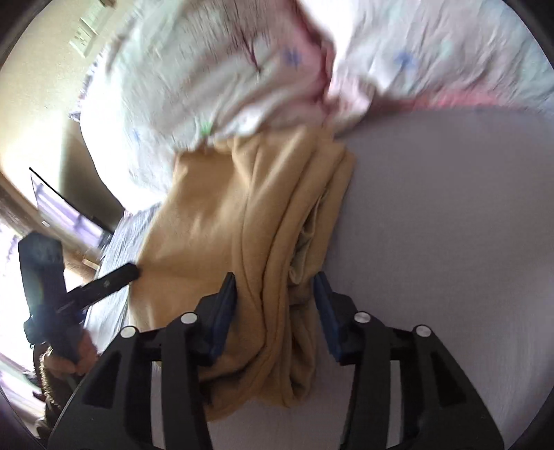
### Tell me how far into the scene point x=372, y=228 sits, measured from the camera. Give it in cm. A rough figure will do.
15 cm

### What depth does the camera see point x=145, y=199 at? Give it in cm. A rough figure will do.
38 cm

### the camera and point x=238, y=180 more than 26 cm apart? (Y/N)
N

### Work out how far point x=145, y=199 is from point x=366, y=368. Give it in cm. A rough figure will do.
46 cm

